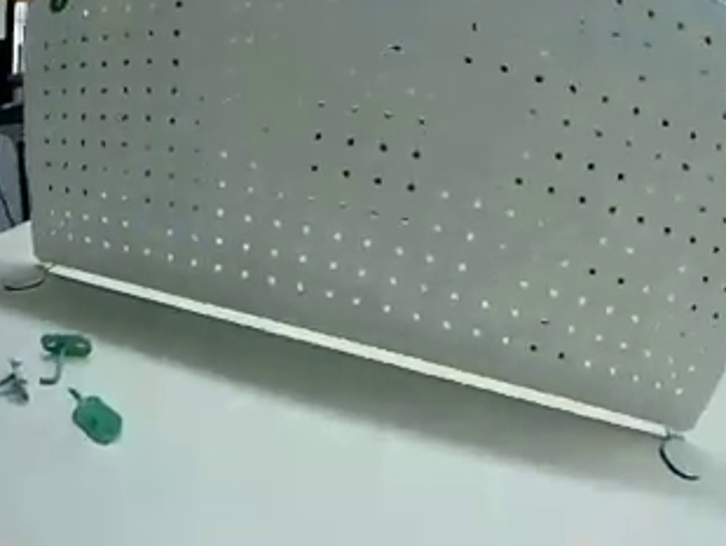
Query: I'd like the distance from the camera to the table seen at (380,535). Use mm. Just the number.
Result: 259
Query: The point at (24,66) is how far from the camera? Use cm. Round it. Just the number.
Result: 39
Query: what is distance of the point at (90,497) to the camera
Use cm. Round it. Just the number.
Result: 23
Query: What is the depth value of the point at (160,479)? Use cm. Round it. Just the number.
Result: 26
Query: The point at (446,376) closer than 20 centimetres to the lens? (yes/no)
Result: No.
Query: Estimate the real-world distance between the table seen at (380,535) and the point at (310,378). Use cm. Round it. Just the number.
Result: 16
